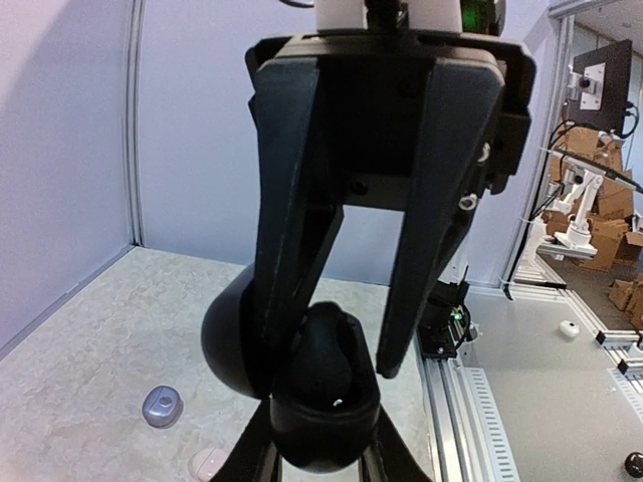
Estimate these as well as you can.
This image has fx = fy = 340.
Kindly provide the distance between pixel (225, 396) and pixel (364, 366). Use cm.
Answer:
Between pixel (225, 396) and pixel (364, 366), the distance is 44.9 cm.
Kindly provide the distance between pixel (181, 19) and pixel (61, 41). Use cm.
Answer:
Between pixel (181, 19) and pixel (61, 41), the distance is 30.3 cm.
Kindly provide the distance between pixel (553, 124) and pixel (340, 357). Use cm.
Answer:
Between pixel (553, 124) and pixel (340, 357), the distance is 84.8 cm.
